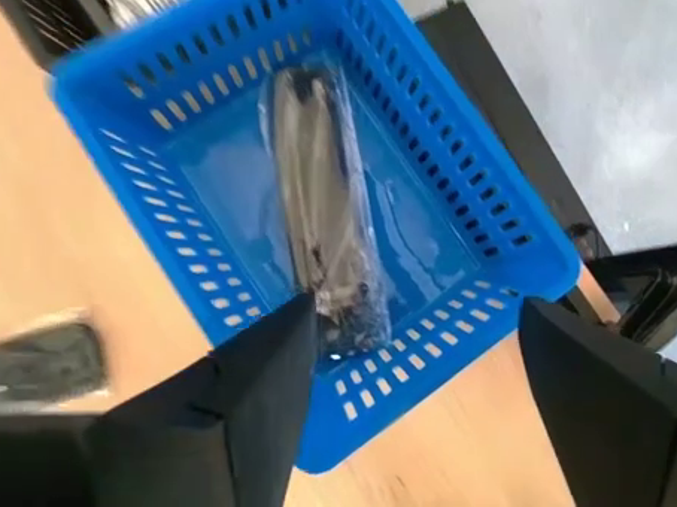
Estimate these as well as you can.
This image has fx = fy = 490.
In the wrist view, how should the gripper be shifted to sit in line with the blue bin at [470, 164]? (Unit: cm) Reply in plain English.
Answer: Adjust 2.4cm right and 1.7cm up.
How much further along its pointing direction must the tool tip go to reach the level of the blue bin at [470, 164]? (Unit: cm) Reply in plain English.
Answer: About 8.4cm along the axis.
